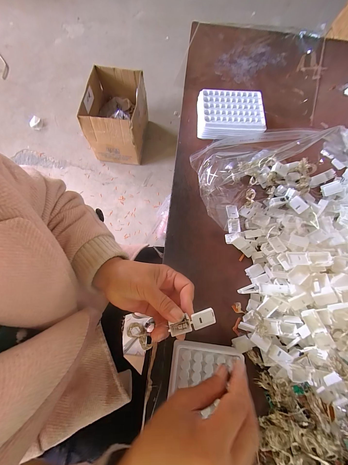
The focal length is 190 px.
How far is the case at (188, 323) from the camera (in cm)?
21.9
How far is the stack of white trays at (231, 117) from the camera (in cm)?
38.4
